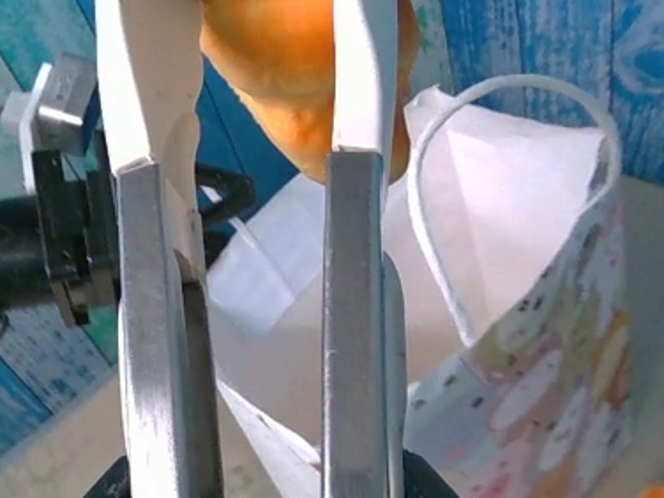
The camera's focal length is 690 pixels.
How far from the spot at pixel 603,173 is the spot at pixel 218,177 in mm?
Estimated: 175 mm.

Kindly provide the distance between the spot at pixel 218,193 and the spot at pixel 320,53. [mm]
The distance is about 217 mm.

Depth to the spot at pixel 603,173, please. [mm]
321 mm, roughly.

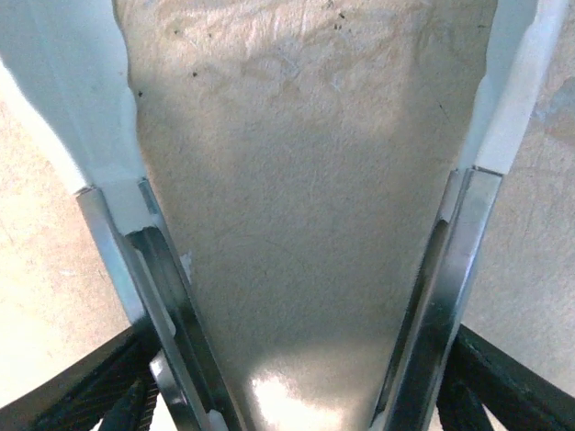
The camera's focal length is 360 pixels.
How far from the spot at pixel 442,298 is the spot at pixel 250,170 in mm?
Estimated: 55 mm.

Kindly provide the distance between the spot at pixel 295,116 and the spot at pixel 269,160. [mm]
The distance is about 13 mm.

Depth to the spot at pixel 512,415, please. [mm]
61 mm, roughly.

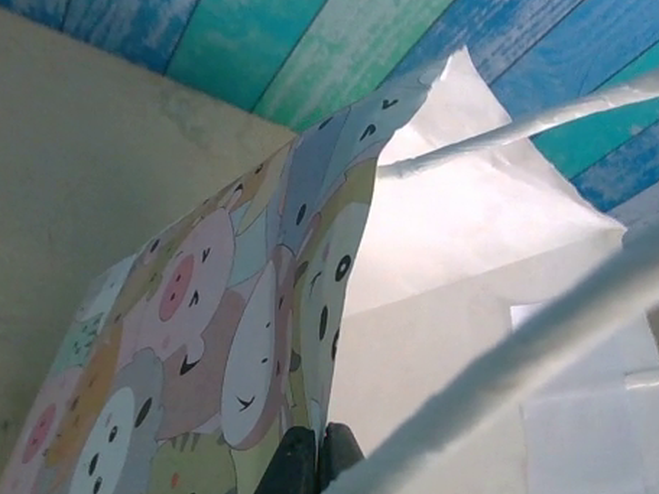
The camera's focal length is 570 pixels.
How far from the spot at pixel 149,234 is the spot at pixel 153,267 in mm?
Estimated: 233 mm.

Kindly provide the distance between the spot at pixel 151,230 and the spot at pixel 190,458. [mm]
The distance is about 335 mm.

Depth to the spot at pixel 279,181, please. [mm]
164 mm, roughly.

